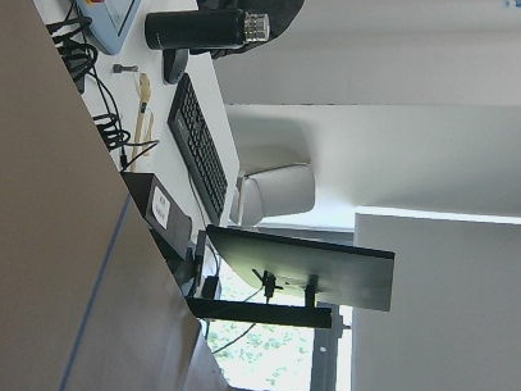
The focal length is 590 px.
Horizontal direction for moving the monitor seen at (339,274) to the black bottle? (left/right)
left
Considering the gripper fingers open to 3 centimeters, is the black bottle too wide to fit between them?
yes
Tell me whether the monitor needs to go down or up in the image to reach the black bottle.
up
